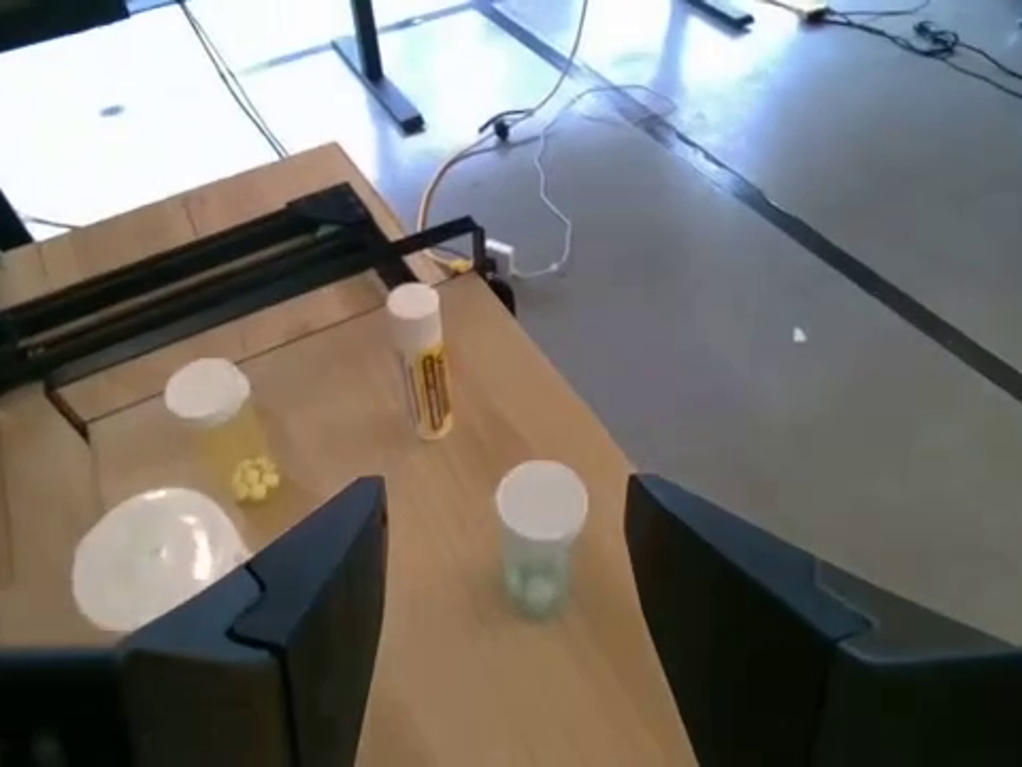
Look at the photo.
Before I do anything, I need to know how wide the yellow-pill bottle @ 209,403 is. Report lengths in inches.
My estimate is 0.9 inches.

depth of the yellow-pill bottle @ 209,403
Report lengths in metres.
0.231 metres or so.

